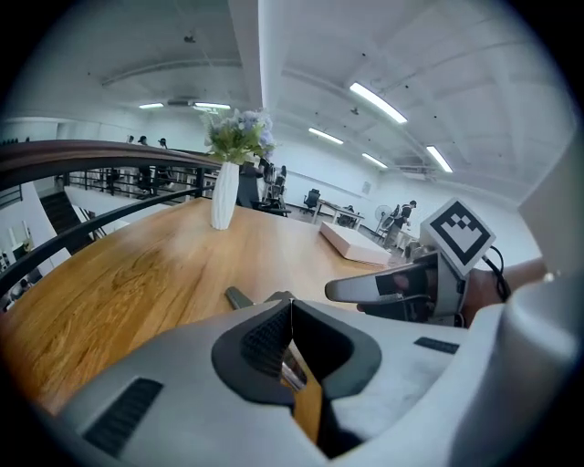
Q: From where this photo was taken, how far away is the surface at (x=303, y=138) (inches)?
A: Maybe 191.7 inches.
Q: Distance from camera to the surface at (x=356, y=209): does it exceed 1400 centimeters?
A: No
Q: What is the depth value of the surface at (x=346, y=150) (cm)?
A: Approximately 512.6 centimeters.
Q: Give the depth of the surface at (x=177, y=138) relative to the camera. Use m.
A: Estimated at 3.912 meters.
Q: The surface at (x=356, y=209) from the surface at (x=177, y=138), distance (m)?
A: Straight line: 8.418 meters.
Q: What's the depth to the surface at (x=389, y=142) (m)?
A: It's roughly 3.587 meters from the lens.
